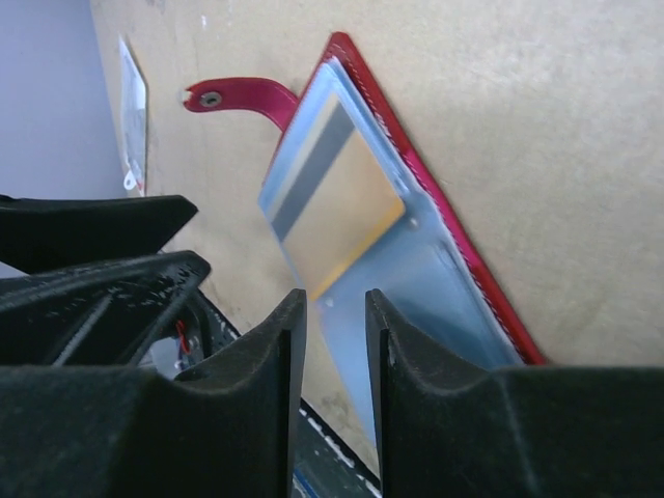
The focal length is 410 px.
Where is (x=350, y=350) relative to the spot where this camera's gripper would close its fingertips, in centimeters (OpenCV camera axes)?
(0.6, 2.8, 3.7)

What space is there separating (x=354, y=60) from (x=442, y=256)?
7.8 centimetres

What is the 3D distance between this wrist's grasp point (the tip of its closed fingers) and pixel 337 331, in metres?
0.047

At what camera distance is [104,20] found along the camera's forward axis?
0.484 meters

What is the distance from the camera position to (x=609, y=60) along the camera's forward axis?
0.087 meters

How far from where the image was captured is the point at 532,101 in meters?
0.102

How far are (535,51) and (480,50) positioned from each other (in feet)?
0.052

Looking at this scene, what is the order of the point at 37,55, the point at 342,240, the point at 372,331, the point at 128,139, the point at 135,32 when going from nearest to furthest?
1. the point at 372,331
2. the point at 342,240
3. the point at 135,32
4. the point at 128,139
5. the point at 37,55

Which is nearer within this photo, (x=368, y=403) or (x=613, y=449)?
(x=613, y=449)

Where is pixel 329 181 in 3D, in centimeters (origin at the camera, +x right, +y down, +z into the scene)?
(-0.4, -2.9, 16.3)

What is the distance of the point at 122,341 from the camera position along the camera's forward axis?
0.155 meters

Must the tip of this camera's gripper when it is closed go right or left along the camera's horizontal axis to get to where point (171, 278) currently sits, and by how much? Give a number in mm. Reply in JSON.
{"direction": "left", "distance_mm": 62}

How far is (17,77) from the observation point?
535 mm

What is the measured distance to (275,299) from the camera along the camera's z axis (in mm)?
260

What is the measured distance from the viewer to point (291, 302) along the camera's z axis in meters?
0.127

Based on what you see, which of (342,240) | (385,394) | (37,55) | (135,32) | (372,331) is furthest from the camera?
(37,55)

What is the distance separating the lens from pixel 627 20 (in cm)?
8.3

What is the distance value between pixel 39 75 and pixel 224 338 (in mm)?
477

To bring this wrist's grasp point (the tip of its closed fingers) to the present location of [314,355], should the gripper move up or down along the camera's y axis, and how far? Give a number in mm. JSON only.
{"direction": "down", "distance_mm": 42}

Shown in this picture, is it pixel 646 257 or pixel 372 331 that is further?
pixel 372 331

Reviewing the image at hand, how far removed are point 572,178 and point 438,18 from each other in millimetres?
61

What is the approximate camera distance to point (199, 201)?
1.115 ft

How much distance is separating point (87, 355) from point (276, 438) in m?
0.109

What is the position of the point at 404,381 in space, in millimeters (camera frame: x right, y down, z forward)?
(11, 22, 71)

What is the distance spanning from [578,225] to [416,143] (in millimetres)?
57

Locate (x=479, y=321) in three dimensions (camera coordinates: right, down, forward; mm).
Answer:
(42, 20, 121)

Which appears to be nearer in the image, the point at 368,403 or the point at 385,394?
the point at 385,394
